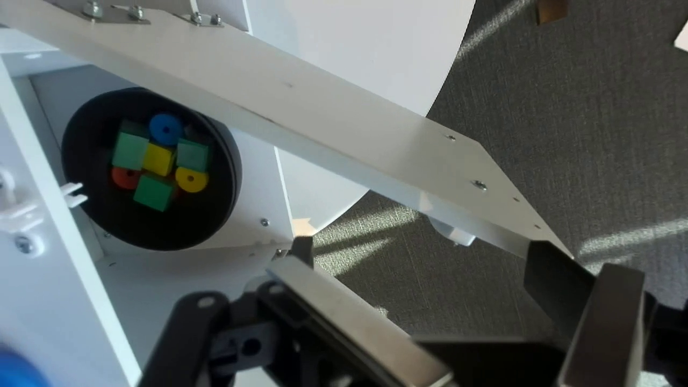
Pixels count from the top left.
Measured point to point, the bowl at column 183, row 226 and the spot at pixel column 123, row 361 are 252 millimetres apart.
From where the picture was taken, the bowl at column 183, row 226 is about 439 millimetres away.
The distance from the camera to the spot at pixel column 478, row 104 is 1193 millimetres.
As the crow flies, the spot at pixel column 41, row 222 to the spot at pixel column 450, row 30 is 424 millimetres.
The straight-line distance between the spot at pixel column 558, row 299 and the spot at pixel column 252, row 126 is 128 millimetres.
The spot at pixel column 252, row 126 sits 150 millimetres from the camera.
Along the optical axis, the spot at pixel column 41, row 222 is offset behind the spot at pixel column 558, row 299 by 25 millimetres.
